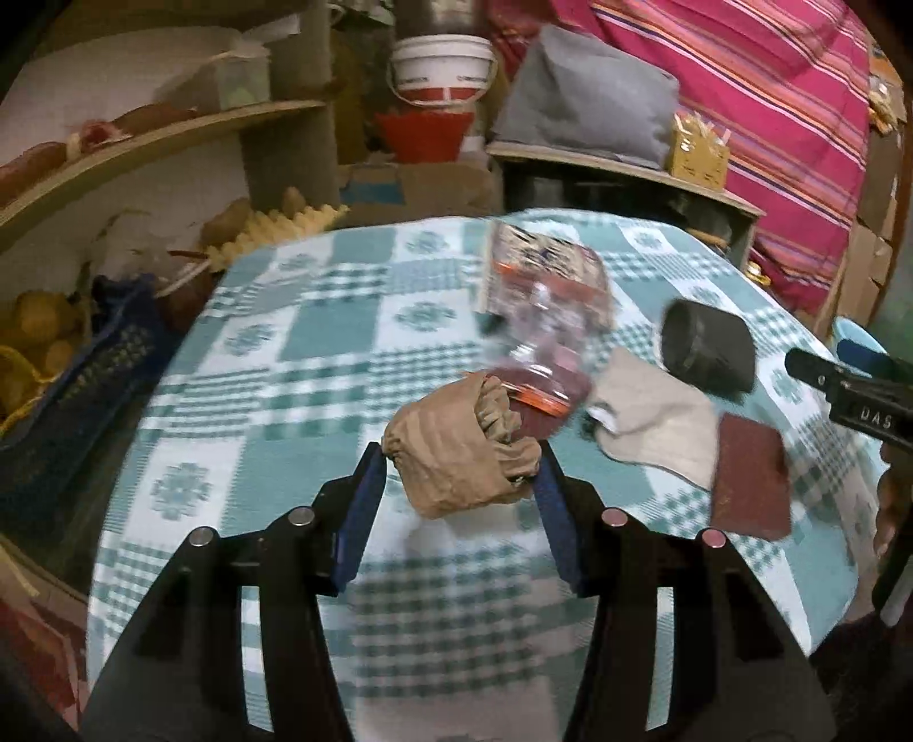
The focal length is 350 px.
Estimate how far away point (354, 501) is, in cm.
8.3
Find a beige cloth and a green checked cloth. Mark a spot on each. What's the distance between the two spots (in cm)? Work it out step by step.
Beige cloth: pixel (455, 457), depth: about 10.1 cm
Green checked cloth: pixel (457, 632), depth: about 11.6 cm
Gap in the image plane: about 8.5 cm
Depth gap = 11.6 - 10.1 = 1.5 cm
Total distance = sqrt(gap in the image plane^2 + depth gap^2) = sqrt(8.5^2 + 1.5^2) = 8.6 cm
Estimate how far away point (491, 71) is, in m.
0.760
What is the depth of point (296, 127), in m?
0.597
